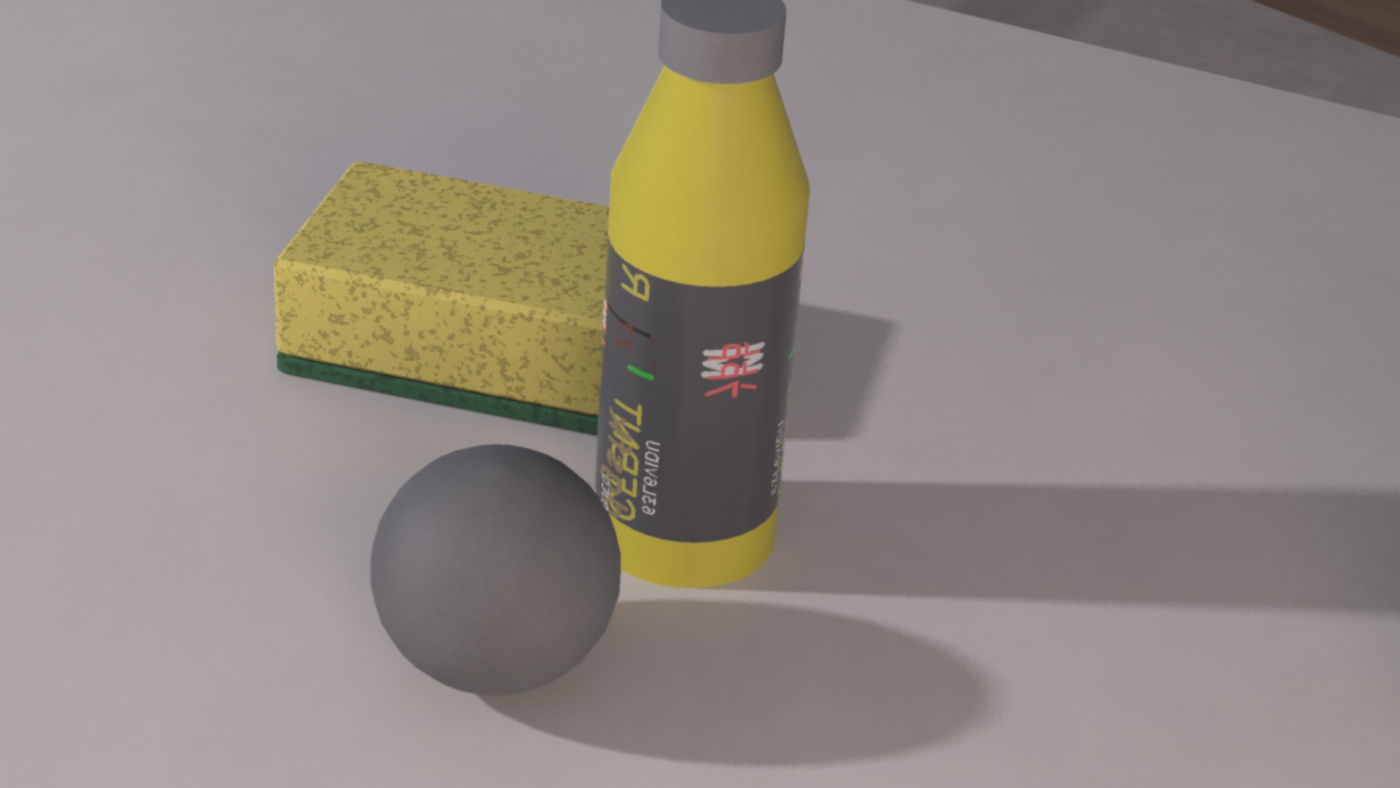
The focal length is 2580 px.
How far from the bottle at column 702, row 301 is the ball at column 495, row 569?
about 0.085 m

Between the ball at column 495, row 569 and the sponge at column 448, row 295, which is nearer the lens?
the ball

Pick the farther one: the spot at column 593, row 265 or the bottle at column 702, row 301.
the spot at column 593, row 265

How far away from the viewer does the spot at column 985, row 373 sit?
about 0.775 m

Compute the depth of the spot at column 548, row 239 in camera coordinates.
about 0.749 m

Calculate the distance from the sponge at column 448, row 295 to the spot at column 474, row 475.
about 0.122 m

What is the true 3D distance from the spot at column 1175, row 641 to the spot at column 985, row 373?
about 0.130 m

